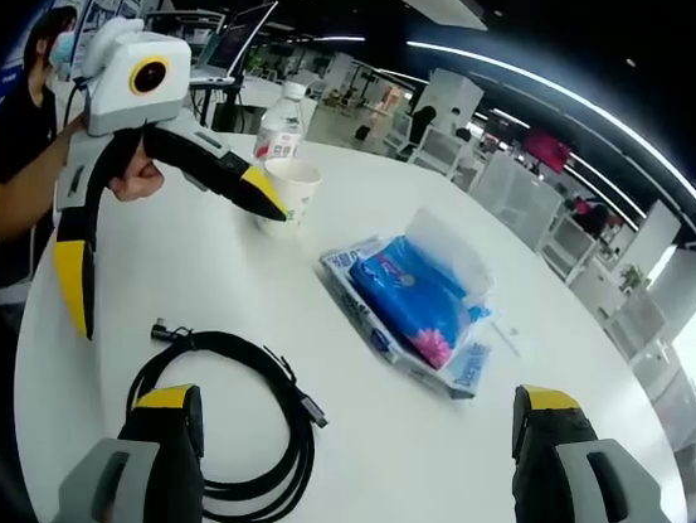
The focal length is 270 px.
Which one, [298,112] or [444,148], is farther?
[444,148]

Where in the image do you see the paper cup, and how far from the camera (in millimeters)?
(291, 187), 274 millimeters

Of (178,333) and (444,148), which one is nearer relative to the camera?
(178,333)

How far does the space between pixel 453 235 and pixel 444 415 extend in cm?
16.6

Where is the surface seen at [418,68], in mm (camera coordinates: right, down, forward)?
(1292, -3618, 3943)

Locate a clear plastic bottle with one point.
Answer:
[281,122]

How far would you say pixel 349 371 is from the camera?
0.709 ft

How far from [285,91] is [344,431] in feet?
1.222

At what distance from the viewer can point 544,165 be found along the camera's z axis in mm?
2402

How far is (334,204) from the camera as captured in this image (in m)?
0.450

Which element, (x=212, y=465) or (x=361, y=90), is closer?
(x=212, y=465)

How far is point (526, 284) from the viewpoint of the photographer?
0.512m

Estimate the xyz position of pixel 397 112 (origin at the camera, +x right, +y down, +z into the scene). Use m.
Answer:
(0.660, -2.033, 3.223)

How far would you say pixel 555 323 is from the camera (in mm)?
430

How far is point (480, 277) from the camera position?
214 millimetres

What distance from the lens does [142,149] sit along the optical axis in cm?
14.9

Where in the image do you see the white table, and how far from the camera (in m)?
(429, 455), 0.170 m

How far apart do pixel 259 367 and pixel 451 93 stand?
497.1 cm

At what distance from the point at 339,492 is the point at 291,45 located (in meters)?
6.156

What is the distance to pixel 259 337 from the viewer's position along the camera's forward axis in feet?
0.694

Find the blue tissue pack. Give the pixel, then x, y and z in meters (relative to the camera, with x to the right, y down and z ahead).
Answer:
[413, 299], at (0.061, 0.035, 0.243)
